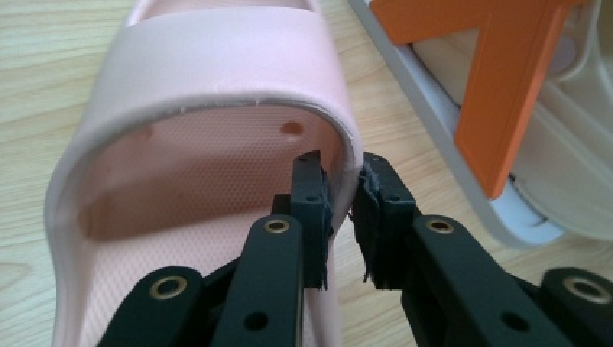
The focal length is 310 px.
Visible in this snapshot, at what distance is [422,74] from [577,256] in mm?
137

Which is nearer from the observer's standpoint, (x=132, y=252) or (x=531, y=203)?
(x=132, y=252)

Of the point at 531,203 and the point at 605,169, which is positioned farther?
the point at 531,203

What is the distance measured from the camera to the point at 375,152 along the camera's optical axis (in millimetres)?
175

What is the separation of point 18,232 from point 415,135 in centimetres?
19.4

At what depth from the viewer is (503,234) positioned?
16.4 centimetres

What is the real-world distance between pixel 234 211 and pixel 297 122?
0.185ft

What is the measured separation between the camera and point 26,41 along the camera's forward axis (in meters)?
0.15

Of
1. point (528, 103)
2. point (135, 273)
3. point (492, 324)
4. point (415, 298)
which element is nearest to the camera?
point (492, 324)

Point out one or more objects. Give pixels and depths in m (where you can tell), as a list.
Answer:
- orange rack brace (505, 87): 0.140 m
- slipper (217, 65)

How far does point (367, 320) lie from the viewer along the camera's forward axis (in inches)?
5.41

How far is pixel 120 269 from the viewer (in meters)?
0.10

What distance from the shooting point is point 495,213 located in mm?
163

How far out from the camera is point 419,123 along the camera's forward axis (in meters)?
0.19

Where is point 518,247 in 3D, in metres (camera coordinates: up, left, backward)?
(-0.040, -0.114, -0.168)

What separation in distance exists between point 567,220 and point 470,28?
10.8 cm

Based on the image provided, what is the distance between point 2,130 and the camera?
13.5 cm

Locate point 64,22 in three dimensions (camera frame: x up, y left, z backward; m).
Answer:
(0.080, 0.128, -0.164)
